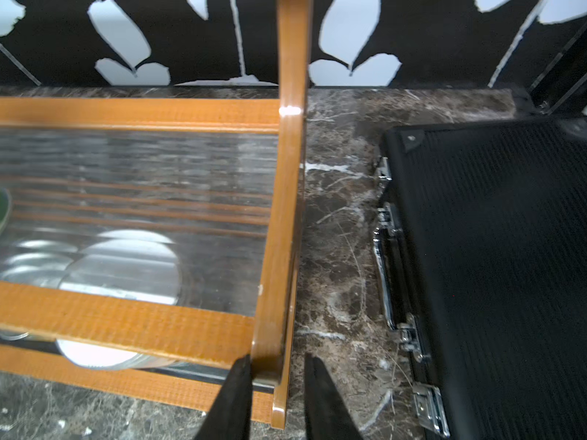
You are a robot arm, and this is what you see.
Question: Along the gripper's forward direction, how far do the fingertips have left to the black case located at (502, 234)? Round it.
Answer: Around 12 cm forward.

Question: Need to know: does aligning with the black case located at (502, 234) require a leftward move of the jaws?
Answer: Nope.

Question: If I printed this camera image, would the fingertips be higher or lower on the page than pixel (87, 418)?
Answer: In the camera image, the fingertips appear higher than pixel (87, 418).

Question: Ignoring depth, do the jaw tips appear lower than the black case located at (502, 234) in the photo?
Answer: Yep.

